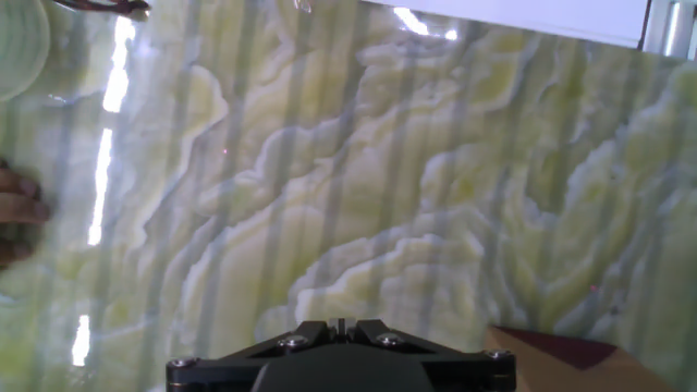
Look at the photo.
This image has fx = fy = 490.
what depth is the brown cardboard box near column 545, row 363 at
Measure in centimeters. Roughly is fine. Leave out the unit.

30

